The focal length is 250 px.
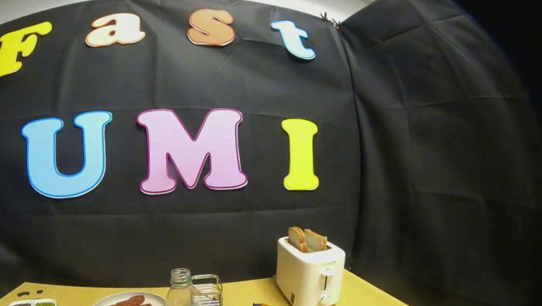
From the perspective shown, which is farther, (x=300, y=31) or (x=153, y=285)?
(x=300, y=31)

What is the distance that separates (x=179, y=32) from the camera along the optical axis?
852 millimetres

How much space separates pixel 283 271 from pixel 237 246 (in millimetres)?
229

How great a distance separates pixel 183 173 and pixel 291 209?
0.413 metres

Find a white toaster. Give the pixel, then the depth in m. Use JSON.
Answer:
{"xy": [309, 272], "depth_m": 0.503}

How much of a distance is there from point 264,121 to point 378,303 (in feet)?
2.472

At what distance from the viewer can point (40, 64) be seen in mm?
585

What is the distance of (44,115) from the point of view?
570 millimetres

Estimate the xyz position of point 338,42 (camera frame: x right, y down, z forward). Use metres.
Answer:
(0.417, -0.709, 1.244)

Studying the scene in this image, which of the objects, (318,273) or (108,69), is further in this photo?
(108,69)

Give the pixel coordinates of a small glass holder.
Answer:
[207, 297]

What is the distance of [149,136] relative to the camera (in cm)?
71.4

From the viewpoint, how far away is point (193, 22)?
89.4 cm

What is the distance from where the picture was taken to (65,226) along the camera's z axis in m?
0.540

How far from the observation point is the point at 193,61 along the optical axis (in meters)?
0.847

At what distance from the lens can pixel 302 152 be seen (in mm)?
968

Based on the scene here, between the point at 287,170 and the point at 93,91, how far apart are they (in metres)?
0.739

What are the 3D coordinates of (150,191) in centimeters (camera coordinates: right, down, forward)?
(-35.7, 12.4, 68.3)

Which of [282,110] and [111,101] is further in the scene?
[282,110]
